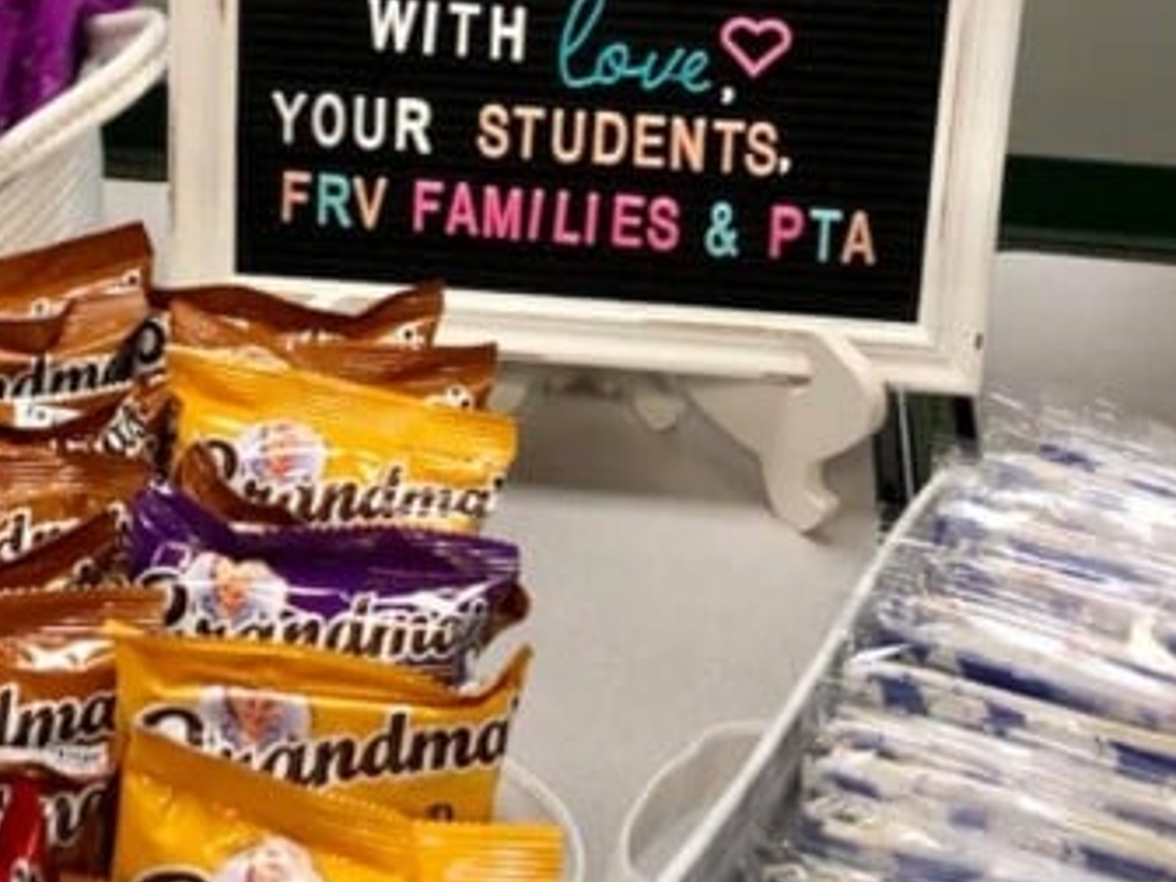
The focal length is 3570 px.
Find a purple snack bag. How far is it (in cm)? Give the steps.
Pixel: (327, 582)
Edge pixels: (124, 551), (523, 610)
Apparent span = √((523 - 124)² + (610 - 551)²) = 403 px
Real span ≈ 10.8 cm
Distance = focal length · real span / apparent span = 3570 · 10.8 / 403 = 95.7 cm
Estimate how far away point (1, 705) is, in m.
0.925
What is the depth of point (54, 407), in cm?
101.8
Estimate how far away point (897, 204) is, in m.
1.154
